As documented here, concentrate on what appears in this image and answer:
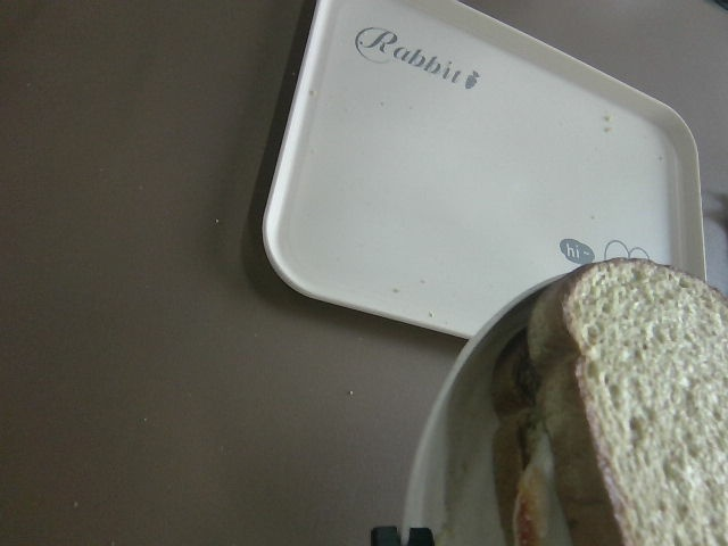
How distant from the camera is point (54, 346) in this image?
22.6 cm

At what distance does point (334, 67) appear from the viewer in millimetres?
314

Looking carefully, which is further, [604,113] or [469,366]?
[604,113]

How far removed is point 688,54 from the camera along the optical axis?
0.457 metres

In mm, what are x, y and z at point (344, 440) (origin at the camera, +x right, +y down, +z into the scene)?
(-10, 81, 261)

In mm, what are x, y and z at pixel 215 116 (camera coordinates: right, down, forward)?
(-79, -84, 280)

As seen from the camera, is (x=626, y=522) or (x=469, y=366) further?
(x=469, y=366)

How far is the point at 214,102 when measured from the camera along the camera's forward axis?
282 mm

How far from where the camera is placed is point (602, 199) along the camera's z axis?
369mm

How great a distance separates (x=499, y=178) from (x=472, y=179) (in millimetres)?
21

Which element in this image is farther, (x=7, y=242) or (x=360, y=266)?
(x=360, y=266)

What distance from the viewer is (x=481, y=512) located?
0.178 m

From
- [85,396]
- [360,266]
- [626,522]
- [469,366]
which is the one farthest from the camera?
[360,266]

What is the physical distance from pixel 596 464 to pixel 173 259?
19.8cm

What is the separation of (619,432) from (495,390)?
0.045 meters

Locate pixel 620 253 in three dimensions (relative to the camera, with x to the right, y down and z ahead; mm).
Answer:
(175, -16, 362)

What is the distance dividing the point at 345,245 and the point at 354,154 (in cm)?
5.6

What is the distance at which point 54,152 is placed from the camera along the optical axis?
0.246 m

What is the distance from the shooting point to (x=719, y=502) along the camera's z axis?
14.8 centimetres

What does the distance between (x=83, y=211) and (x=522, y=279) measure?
0.243m

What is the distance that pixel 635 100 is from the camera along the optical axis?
1.320 feet

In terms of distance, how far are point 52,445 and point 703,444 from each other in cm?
23.8

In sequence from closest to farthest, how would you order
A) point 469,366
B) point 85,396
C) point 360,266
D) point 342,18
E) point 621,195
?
point 469,366 < point 85,396 < point 360,266 < point 342,18 < point 621,195
